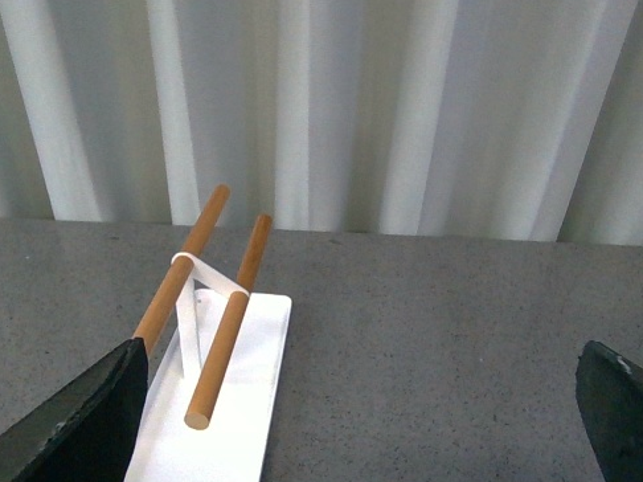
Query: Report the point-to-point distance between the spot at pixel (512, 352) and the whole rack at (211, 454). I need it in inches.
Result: 11.9 inches.
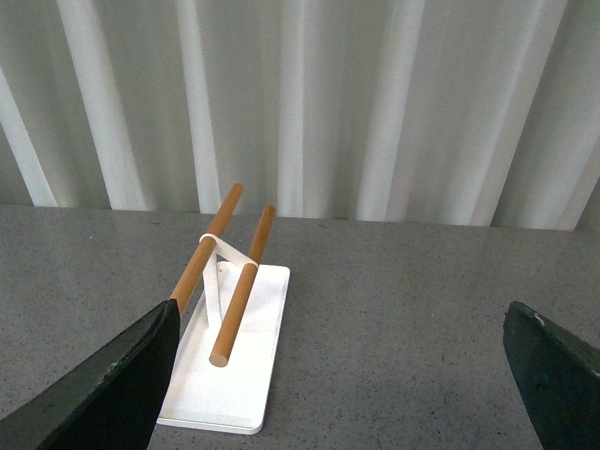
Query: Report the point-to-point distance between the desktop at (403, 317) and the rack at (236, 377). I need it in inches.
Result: 8.6 inches.
